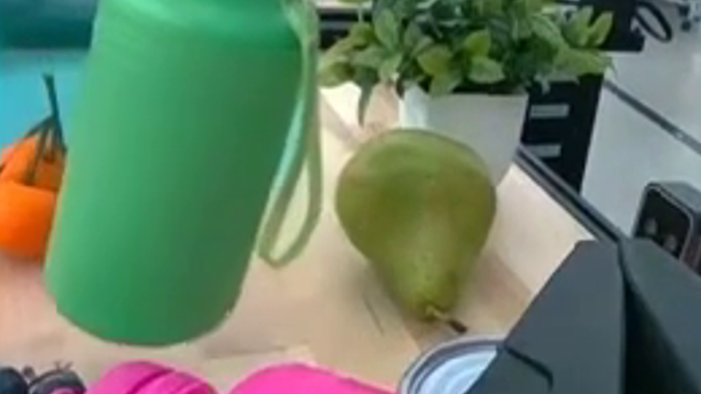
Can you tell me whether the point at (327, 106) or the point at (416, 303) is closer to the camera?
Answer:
the point at (416, 303)
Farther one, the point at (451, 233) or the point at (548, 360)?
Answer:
the point at (451, 233)
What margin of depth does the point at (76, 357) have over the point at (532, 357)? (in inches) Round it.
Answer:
12 in
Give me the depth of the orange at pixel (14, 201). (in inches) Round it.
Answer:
17 in
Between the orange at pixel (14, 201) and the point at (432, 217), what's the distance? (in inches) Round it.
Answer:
7 in
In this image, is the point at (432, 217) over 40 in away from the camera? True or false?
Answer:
false
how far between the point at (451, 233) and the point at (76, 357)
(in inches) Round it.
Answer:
6 in
